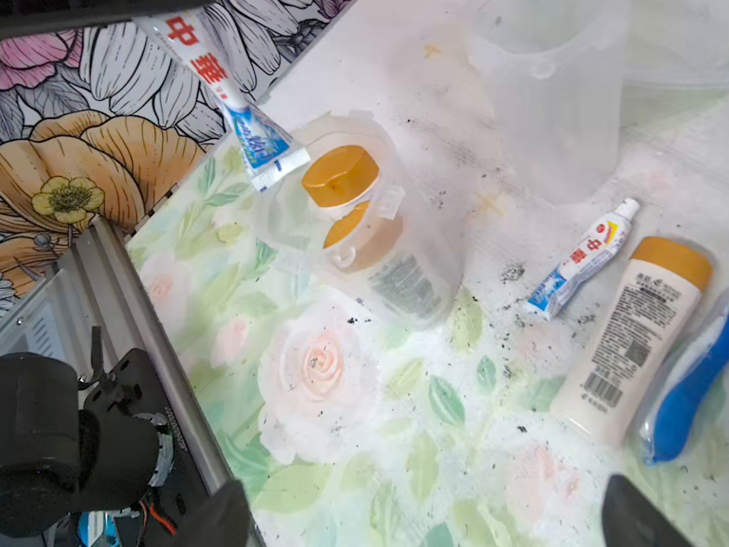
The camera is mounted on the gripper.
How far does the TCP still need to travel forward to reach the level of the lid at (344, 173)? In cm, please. About 16.7 cm
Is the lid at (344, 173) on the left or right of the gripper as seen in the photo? Left
